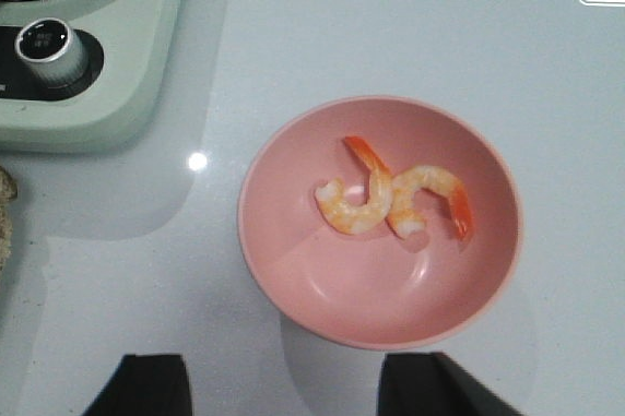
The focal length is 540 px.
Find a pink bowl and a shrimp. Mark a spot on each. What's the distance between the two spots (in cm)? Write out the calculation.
Pink bowl: pixel (374, 289), depth ~ 29.4 cm
Shrimp: pixel (349, 218), depth ~ 30.1 cm
Gap in the image plane ~ 4.1 cm
Depth gap = 30.1 - 29.4 = 0.7 cm
Straight-line distance = sqrt(gap in the image plane**2 + depth gap**2) = sqrt(4.1**2 + 0.7**2) = 4.2 cm
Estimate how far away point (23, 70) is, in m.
0.31
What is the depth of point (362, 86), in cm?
35.8
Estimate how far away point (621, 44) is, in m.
0.36
